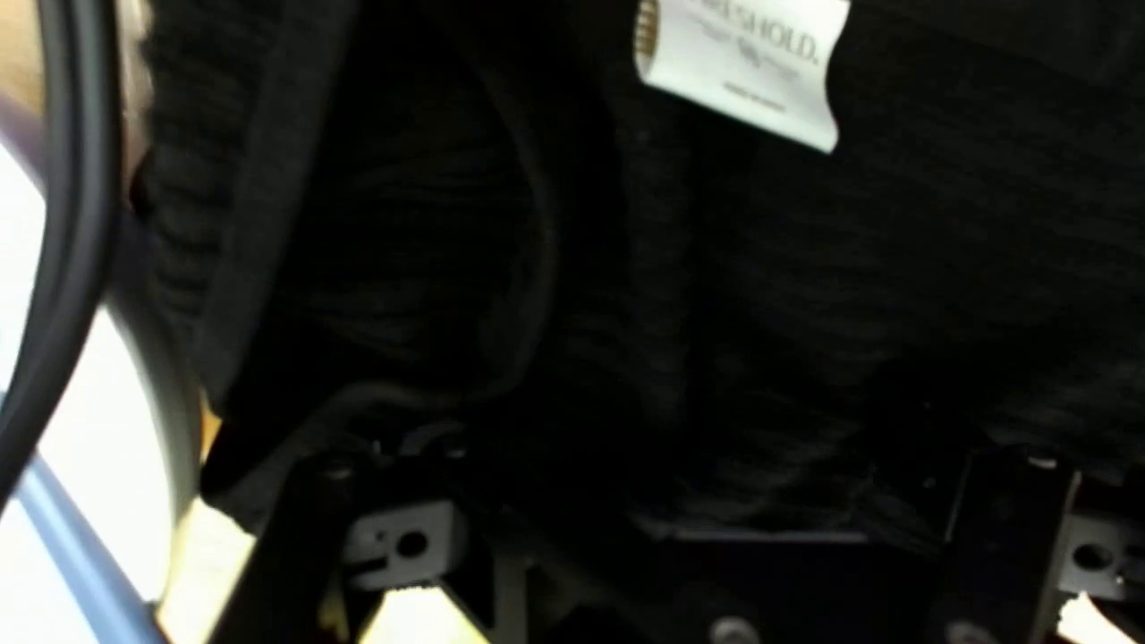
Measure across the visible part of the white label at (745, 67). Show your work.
Physical size ≈ 3.6 cm
Edges: (633, 57), (826, 75)
Apparent size = √((826 − 633)² + (75 − 57)²) = 194 px
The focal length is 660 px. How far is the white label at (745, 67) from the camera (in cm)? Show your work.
Depth = focal length × physical size / apparent size = 660 × 3.6 / 194 = 12.2 cm
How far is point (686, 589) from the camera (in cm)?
7.5
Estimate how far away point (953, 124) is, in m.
0.12
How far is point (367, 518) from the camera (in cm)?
10.2
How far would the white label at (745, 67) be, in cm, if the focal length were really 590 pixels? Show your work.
Depth = focal length × physical size / apparent size = 590 × 3.6 / 194 = 10.9 cm
